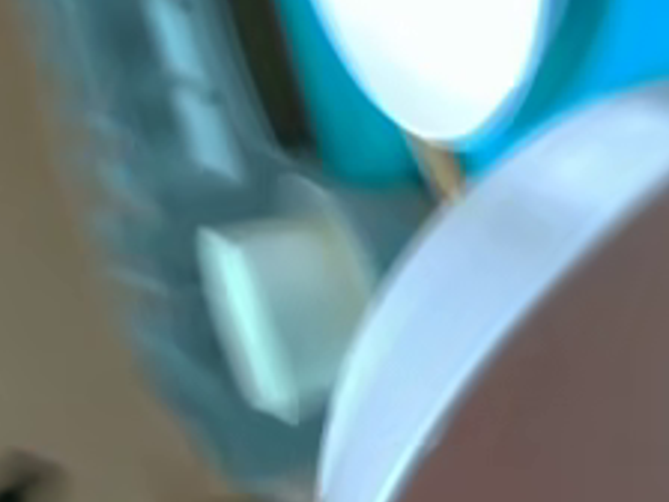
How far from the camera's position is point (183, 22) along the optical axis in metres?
0.509

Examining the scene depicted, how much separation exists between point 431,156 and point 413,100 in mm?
36

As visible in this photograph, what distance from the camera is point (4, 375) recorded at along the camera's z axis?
1.001 meters

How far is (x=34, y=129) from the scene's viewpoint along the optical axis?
38.81 inches

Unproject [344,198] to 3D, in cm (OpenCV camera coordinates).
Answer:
(0.4, -2.1, 38.0)

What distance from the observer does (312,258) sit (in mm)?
367

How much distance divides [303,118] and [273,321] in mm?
195

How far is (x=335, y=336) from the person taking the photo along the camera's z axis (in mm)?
369

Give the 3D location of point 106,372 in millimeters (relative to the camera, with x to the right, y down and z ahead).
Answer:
(-245, 129, 1039)

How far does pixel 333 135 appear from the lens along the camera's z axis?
468 mm

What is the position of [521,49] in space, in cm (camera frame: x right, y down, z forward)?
(5.1, -5.5, 26.5)

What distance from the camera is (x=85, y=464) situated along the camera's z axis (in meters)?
1.044

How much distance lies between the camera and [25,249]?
991 millimetres

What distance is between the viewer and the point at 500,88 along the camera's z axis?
0.923ft
